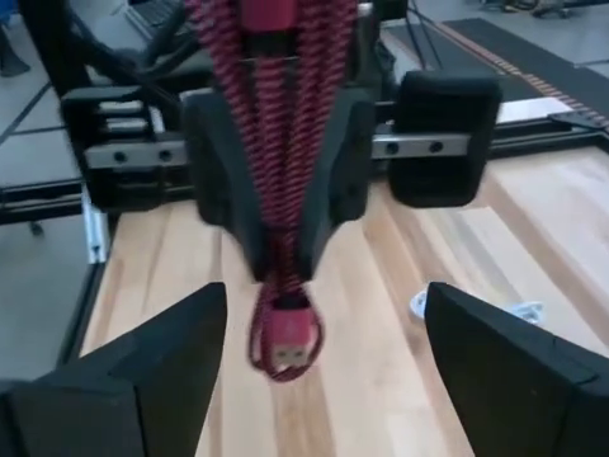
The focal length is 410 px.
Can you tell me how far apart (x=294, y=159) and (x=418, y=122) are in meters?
0.090

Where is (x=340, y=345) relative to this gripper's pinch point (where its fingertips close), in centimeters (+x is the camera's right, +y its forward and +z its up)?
(2.9, 29.3, -9.6)

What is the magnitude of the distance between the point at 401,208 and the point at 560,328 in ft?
0.766

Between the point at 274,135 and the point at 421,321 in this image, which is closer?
the point at 274,135

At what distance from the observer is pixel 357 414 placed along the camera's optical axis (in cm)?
34.9

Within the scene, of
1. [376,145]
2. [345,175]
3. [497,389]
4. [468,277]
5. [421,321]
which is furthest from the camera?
[468,277]

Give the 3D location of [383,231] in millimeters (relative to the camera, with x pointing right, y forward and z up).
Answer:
(102, 532, -4)

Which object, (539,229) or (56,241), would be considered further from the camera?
(56,241)

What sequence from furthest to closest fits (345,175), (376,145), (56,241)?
1. (56,241)
2. (376,145)
3. (345,175)

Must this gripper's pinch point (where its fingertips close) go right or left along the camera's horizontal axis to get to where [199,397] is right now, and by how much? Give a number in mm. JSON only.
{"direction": "left", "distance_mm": 28}

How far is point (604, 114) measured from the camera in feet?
8.542

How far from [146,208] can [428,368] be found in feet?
0.973

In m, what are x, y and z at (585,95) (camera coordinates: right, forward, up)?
(1.902, 2.819, 0.900)

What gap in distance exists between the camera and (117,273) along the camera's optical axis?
49.3 centimetres

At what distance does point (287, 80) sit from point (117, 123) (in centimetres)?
10.9

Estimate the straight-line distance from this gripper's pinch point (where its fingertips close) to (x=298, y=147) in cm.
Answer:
4.1

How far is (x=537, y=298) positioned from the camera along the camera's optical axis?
1.432ft

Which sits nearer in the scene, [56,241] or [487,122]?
[487,122]

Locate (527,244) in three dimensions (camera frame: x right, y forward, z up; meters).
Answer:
(0.268, 0.501, -0.019)

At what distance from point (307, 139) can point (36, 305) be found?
2006 mm

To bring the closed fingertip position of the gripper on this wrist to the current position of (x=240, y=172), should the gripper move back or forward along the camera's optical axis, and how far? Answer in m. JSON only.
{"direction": "forward", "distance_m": 0.046}

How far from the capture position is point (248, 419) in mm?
349

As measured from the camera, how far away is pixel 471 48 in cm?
365.4

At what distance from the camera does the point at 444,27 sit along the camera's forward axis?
4.220 m

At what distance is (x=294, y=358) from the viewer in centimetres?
13.4

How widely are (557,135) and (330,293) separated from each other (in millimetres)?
484

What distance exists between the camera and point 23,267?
188.8cm
